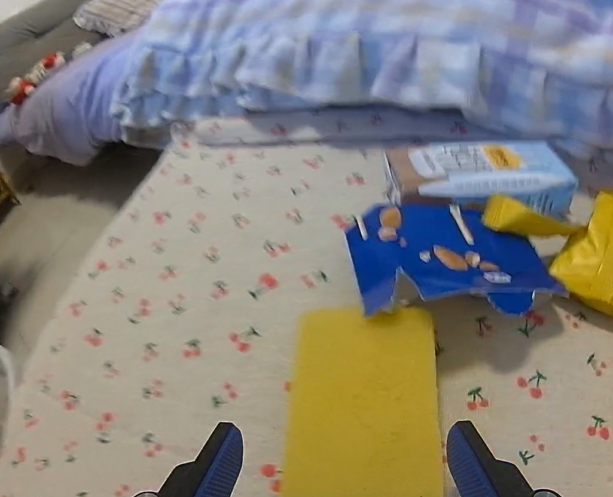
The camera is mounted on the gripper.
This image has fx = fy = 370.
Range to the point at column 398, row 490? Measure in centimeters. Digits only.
10
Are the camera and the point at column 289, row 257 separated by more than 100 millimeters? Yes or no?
Yes
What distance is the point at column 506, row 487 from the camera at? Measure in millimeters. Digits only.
64
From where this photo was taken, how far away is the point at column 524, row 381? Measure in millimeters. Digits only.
145
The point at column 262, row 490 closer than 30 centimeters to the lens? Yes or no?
Yes
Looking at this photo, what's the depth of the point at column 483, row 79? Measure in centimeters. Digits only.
21
